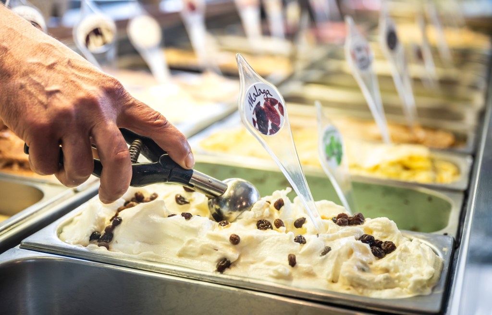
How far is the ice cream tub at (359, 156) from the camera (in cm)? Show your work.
Edge pixels: (196, 135), (470, 167)
True size ~ 36.4 cm
Size in the image = sqrt((470 - 196)**2 + (167 - 135)**2) = 276 px
Focal length ~ 700 px
Distance from the camera = focal length * true size / size in the image = 700 * 36.4 / 276 = 92.3 cm
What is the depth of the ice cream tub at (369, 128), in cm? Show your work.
Edge pixels: (289, 116), (474, 139)
True size ~ 30.7 cm
Size in the image = sqrt((474 - 289)**2 + (139 - 116)**2) = 186 px
Distance from the camera = focal length * true size / size in the image = 700 * 30.7 / 186 = 115.5 cm
